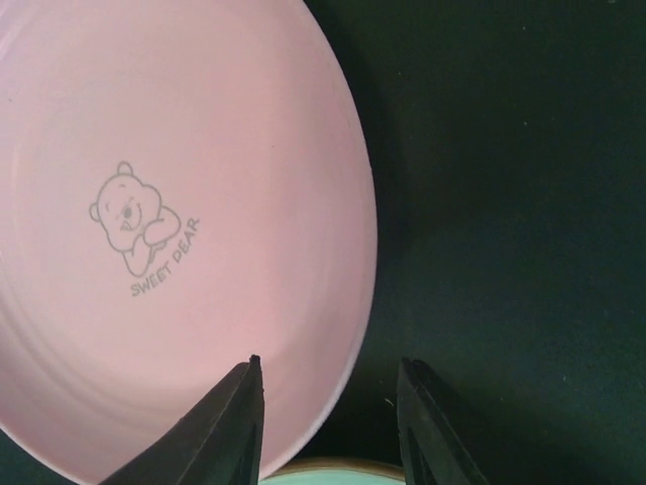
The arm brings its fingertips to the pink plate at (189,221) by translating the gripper 52 mm left, 15 mm up and 63 mm forward.
